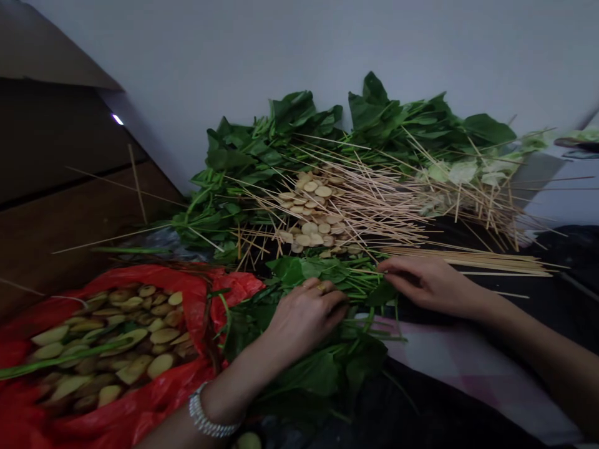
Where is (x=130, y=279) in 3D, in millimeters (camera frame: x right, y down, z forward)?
(-288, 129, 411)

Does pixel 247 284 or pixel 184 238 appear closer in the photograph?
pixel 247 284

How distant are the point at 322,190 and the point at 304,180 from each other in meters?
0.051

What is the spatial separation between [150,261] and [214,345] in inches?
10.97

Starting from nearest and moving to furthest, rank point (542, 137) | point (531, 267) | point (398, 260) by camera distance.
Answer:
point (398, 260) < point (531, 267) < point (542, 137)

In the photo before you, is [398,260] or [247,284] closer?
[398,260]

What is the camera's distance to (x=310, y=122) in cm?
42.8

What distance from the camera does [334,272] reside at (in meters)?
0.325

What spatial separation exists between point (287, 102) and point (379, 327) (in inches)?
22.76

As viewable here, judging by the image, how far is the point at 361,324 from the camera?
262mm

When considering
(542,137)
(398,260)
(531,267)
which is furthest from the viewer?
(542,137)

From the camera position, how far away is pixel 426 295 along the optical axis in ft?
0.620

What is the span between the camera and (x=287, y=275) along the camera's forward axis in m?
0.345

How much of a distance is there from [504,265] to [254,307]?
46.1 centimetres

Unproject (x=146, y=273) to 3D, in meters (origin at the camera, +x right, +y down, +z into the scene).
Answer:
(-0.263, 0.117, 0.408)

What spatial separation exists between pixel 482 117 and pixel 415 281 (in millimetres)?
477

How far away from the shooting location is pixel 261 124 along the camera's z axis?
46.9 centimetres

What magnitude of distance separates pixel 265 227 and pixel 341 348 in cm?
37.4

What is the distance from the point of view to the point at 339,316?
0.257 m

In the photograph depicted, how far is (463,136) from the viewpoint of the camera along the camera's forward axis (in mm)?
354

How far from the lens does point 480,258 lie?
320 millimetres

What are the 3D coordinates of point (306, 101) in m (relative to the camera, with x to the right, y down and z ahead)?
(0.018, -0.338, 0.418)
